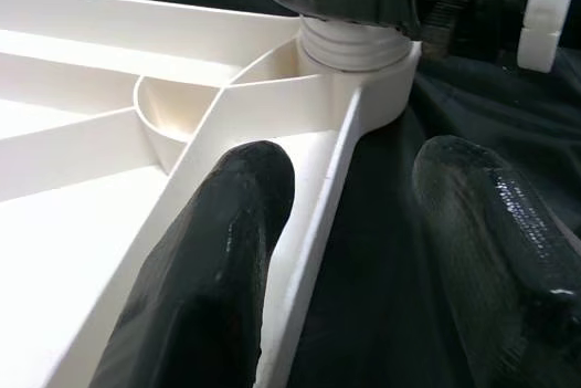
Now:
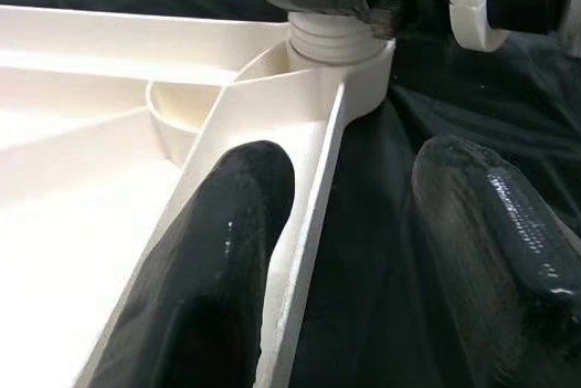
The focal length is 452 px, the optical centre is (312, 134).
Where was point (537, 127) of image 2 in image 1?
[561, 116]
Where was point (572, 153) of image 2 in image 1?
out of view
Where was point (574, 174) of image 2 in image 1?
out of view
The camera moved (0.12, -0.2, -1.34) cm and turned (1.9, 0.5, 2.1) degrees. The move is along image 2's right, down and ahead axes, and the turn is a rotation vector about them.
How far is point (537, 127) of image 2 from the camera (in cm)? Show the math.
Same point in image 1: (561, 116)
Lens distortion: small
With the camera's turn undone = (561, 116) rotated by (-1.9, -0.5, -2.1) degrees = (555, 122)
Shift in x = 555 - 537 = 18 px
Pixels from centre = 555 - 312 = 243 px
Depth = (focal length * move right - pixels from centre * move ahead) / shift = (452 * 0.12 - 243 * (-1.34)) / 18 = (54.24 - (-325.62)) / 18 = 379.86 / 18 = 21.1 cm
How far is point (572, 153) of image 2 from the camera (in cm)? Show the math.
Same point in image 1: out of view, so can't triangulate
Depth ~ 19.5 cm
